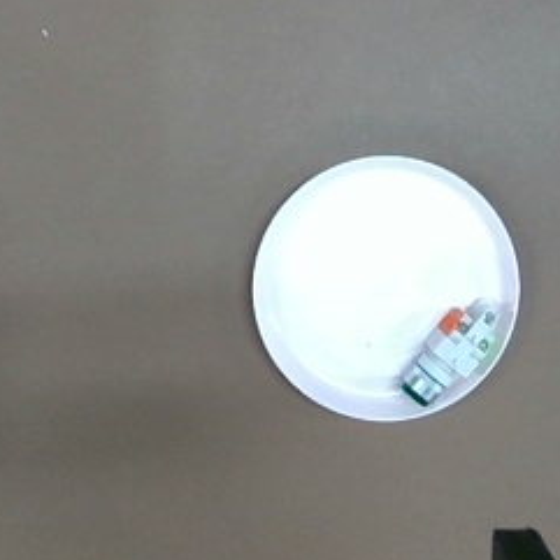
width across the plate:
0.184 metres
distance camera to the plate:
0.633 metres
